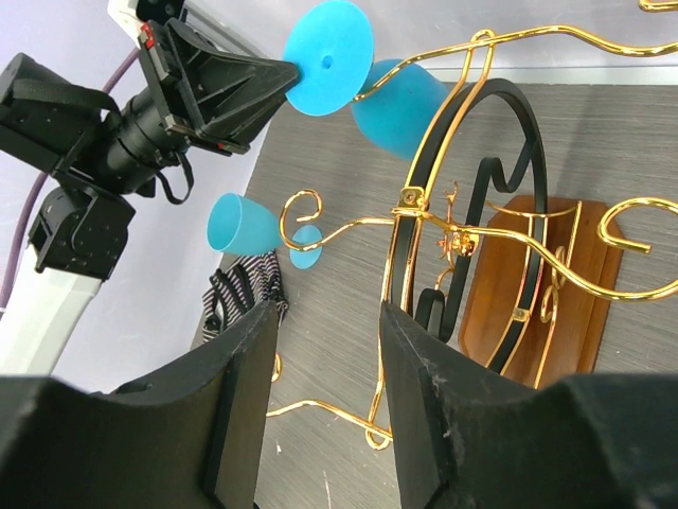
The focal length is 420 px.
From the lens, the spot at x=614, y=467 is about 31 millimetres away.
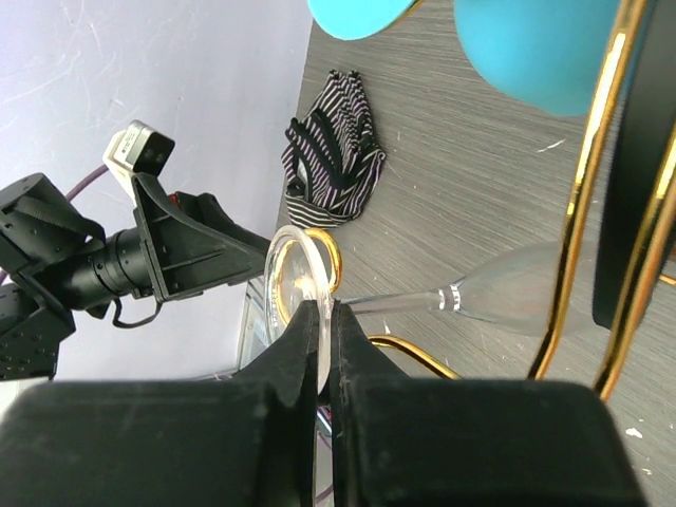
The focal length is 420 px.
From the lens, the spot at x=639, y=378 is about 316 millimetres away.
